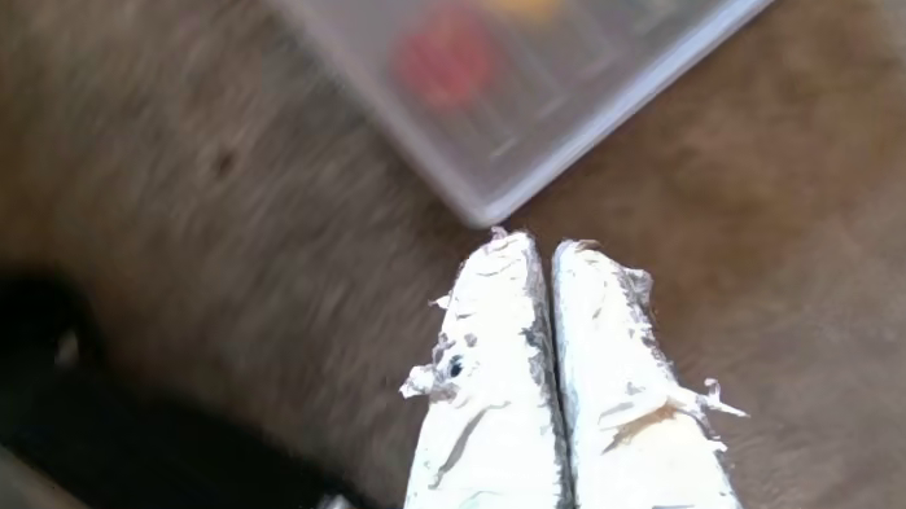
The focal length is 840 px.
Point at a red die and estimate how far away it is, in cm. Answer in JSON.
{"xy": [442, 60], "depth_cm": 44.8}
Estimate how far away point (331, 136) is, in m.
0.521
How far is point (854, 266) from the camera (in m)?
0.523
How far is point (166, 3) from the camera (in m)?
0.502
